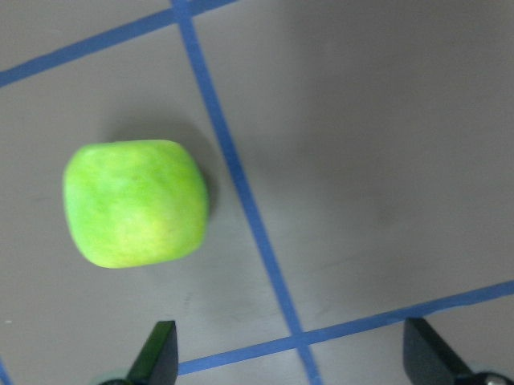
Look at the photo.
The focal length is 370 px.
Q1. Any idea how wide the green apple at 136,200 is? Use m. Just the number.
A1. 0.077

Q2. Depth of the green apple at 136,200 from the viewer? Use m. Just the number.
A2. 0.192

